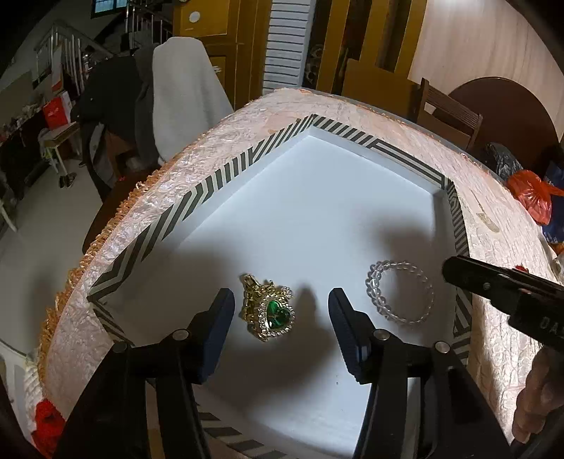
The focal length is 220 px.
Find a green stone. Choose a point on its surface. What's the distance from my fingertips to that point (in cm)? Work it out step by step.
Where the fingertips would meet: at (281, 293), depth: about 13.1 cm
Green stone: at (277, 316), depth: about 12.3 cm
Forward = object depth - fingertip depth = 12.3 - 13.1 = -0.8 cm
Right of the fingertips: about -0.3 cm
Down from the fingertips: about 1.2 cm
Total distance = sqrt(forward^2 + right^2 + down^2) = sqrt((-0.8)^2 + (-0.3)^2 + 1.2^2) = 1.5 cm
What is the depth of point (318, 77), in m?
0.851
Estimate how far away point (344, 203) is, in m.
0.209
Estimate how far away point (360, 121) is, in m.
0.392
